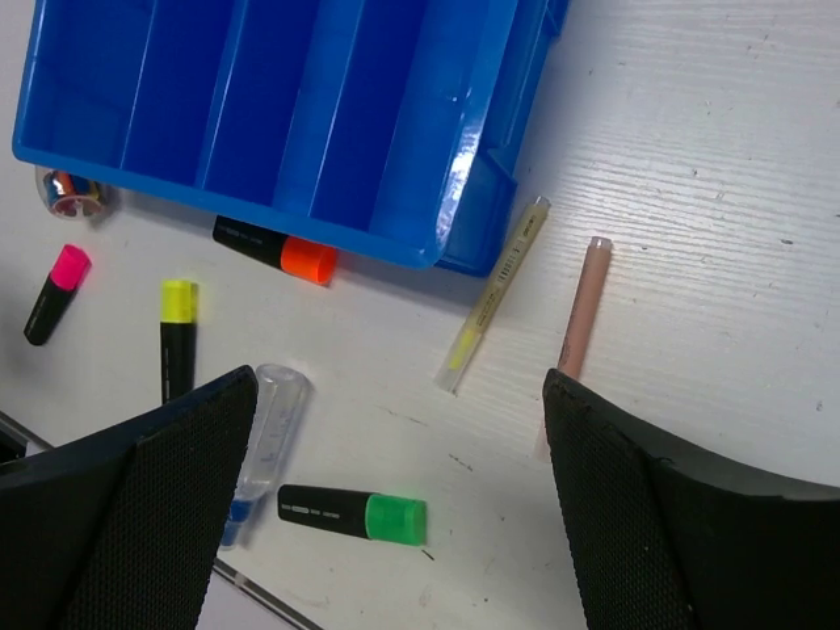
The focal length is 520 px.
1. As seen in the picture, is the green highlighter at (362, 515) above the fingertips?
no
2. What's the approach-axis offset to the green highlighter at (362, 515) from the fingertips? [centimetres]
2.2 centimetres
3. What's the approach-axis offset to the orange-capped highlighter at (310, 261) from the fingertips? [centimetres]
15.4 centimetres
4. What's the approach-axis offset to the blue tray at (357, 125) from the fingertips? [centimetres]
18.0 centimetres
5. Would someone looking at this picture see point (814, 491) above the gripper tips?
no
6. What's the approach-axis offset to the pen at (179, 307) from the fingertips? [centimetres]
16.8 centimetres
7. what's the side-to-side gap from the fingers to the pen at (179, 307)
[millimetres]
left: 175 millimetres
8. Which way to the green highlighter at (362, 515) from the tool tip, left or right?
left
